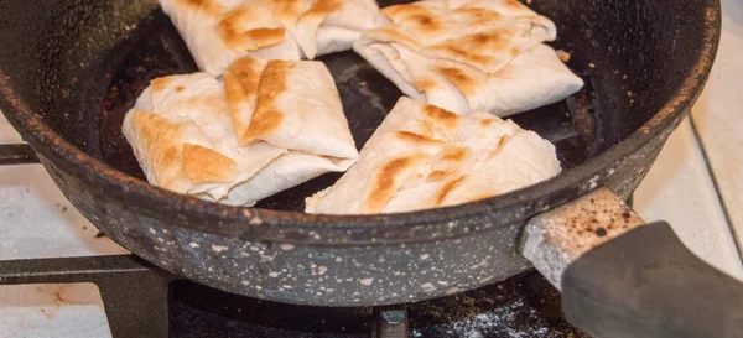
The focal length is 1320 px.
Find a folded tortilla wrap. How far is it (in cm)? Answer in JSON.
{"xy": [437, 164], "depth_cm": 55.3}
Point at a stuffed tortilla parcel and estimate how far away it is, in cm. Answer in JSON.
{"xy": [242, 131], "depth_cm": 57.2}
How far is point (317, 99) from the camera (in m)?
0.590
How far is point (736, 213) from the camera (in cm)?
66.3
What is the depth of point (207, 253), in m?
0.476
